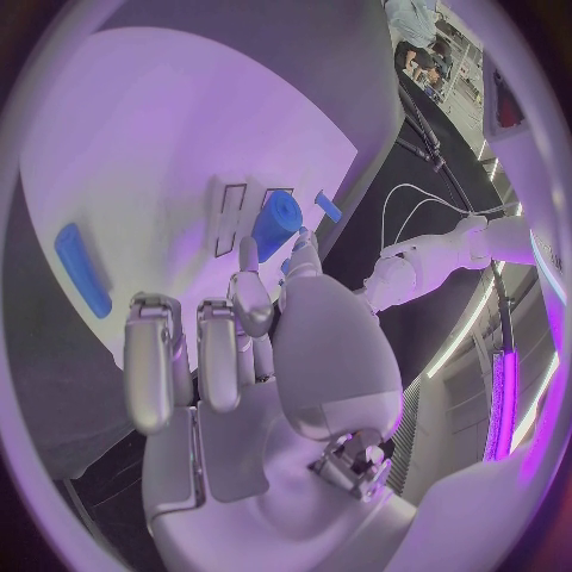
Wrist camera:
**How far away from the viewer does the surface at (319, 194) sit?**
9 in

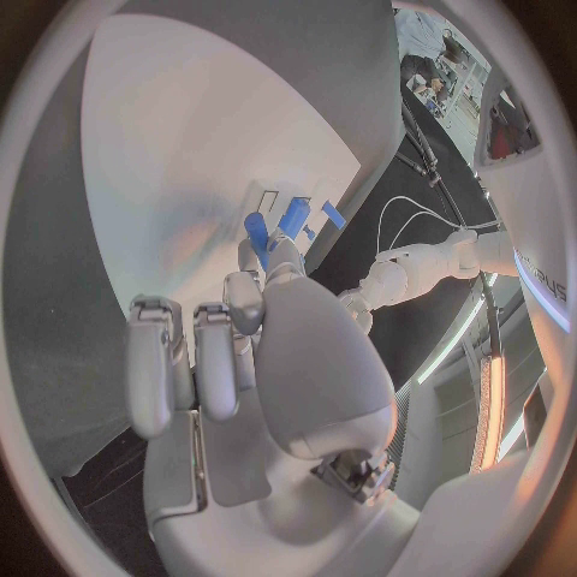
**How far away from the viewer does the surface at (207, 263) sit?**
6 in

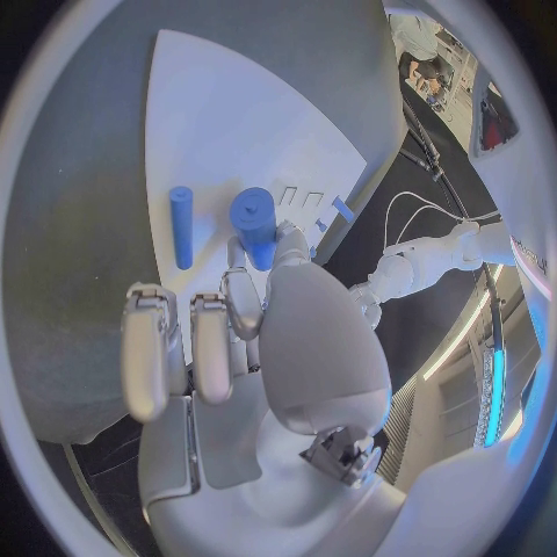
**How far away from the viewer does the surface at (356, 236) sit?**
29 in

